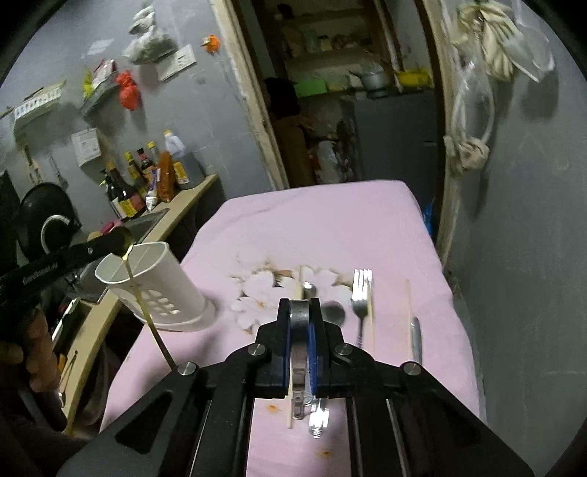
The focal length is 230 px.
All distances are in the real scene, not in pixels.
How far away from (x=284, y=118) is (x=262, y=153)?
0.991m

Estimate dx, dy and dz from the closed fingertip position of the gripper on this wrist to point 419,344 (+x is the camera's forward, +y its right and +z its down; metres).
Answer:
(0.067, 0.130, 0.065)

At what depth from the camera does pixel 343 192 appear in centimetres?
47.0

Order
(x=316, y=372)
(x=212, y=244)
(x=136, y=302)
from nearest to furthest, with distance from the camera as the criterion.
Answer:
1. (x=316, y=372)
2. (x=136, y=302)
3. (x=212, y=244)

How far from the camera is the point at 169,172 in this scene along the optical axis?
0.715 meters

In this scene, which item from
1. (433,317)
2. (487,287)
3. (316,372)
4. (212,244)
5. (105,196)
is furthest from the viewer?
(105,196)

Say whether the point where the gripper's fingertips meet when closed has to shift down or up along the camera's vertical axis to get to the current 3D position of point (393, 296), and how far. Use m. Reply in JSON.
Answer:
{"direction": "down", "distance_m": 0.025}

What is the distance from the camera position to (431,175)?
3.485 feet

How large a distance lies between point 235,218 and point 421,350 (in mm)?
429

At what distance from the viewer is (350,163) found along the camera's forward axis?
1648 mm

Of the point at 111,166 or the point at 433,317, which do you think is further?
the point at 111,166

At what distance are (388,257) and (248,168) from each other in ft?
2.189

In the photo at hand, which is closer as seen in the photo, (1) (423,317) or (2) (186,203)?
(1) (423,317)

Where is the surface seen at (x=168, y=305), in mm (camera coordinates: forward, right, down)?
(259, -169, 77)

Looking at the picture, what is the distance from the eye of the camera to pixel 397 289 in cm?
26.6

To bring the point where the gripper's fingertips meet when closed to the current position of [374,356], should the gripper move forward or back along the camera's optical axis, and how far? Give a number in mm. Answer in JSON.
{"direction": "forward", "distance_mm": 76}

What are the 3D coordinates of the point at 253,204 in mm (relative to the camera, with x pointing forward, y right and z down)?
(520, -98, -101)

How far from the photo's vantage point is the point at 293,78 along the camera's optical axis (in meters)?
1.533

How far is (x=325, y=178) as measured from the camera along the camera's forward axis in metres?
1.689

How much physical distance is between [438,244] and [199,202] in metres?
1.152

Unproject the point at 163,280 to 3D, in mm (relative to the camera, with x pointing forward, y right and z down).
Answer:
(234, -157, 39)

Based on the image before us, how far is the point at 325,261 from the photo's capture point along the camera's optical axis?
0.337 m

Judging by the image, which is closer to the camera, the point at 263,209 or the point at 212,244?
the point at 212,244

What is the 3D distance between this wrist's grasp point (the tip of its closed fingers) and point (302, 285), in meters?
0.179

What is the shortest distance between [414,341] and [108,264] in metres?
0.458

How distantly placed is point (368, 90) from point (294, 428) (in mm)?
1504

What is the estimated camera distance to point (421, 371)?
5.9cm
